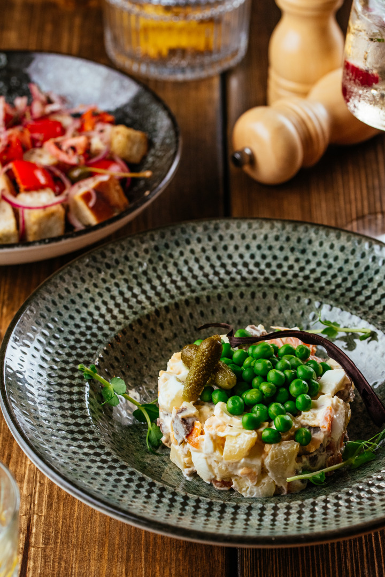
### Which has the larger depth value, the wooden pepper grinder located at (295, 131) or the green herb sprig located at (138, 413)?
the wooden pepper grinder

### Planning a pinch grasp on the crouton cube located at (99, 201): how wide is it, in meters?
0.03 metres

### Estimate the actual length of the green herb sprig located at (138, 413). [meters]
0.05 metres

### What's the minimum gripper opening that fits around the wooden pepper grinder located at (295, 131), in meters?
0.05 metres

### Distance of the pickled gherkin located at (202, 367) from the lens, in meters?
0.44 metres

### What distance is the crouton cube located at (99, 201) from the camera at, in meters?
0.60 metres

